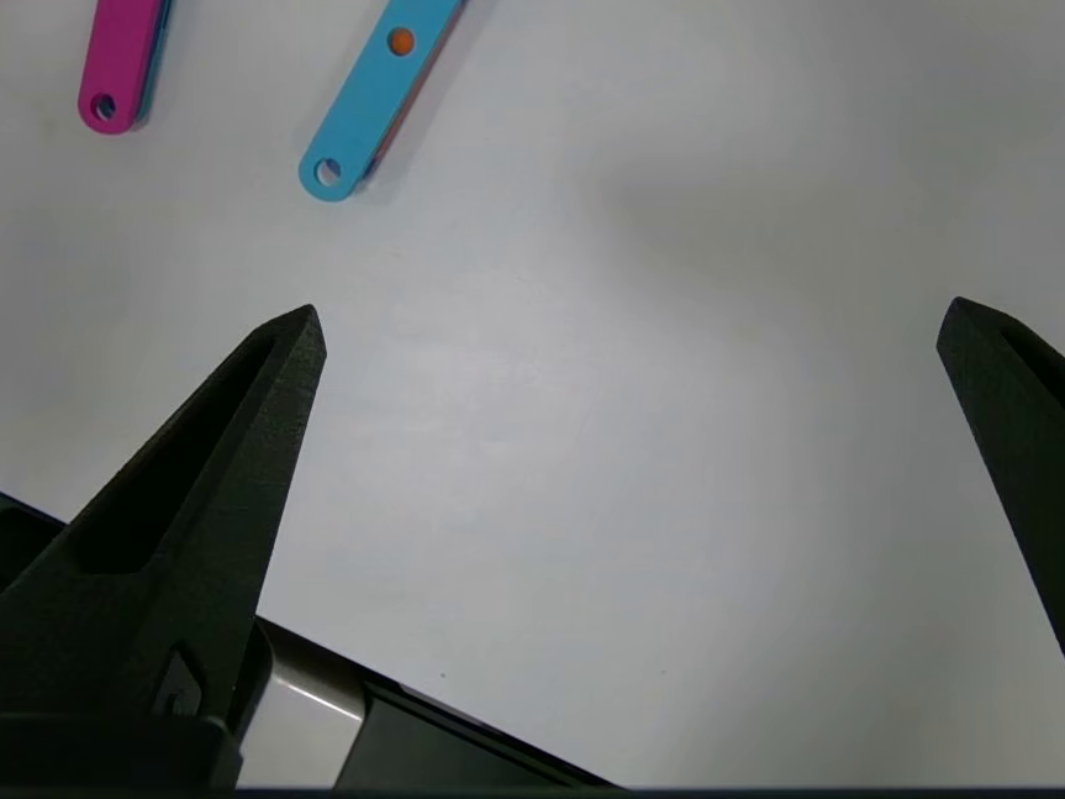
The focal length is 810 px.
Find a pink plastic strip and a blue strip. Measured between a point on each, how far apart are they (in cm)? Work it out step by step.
Pink plastic strip: at (127, 50), depth ≈ 27.5 cm
Blue strip: at (385, 96), depth ≈ 27.0 cm
Gap across the image ≈ 9.2 cm
Depth gap = 27.5 - 27.0 = 0.5 cm
Distance = sqrt(gap across the image^2 + depth gap^2) = sqrt(9.2^2 + 0.5^2) = 9.2 cm
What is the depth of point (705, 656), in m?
0.31
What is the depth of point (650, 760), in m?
0.32
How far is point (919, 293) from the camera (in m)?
0.28
